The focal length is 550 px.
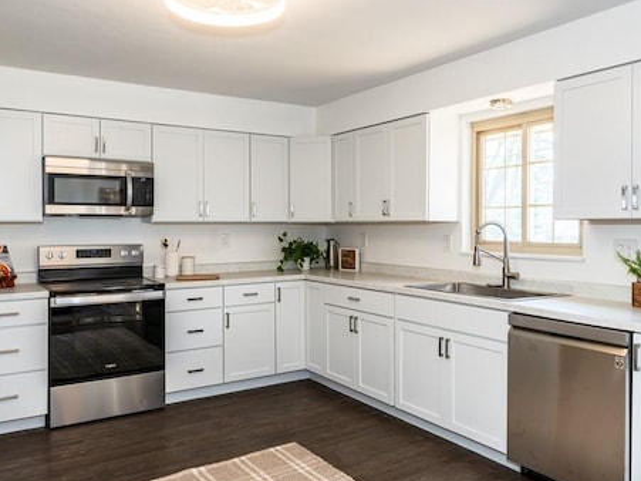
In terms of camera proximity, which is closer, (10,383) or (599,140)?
(599,140)

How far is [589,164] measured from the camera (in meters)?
2.86

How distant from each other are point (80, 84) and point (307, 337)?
264 centimetres

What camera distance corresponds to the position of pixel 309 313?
461 centimetres

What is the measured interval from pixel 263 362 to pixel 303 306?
564 millimetres

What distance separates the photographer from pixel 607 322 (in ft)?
8.05

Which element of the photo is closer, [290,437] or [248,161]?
[290,437]

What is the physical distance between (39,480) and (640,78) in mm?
3596

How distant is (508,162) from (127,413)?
315 centimetres

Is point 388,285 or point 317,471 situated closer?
point 317,471

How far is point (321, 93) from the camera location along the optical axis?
452 cm

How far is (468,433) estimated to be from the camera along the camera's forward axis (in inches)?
125

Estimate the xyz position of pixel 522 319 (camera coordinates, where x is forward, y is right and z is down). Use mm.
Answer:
(2835, 1028, 401)

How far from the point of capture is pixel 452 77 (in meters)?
3.64

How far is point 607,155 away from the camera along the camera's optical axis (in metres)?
2.78

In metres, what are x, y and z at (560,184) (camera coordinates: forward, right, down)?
(3.01, 1.30, -0.31)

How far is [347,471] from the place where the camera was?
116 inches

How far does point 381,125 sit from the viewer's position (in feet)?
14.1

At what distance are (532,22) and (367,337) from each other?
2258 mm

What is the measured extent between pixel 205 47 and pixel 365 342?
2.25 m

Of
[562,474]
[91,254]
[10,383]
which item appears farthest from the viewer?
[91,254]

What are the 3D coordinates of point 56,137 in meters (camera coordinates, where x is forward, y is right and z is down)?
(3.83, -1.87, -0.73)

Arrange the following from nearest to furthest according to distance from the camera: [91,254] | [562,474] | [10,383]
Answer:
1. [562,474]
2. [10,383]
3. [91,254]
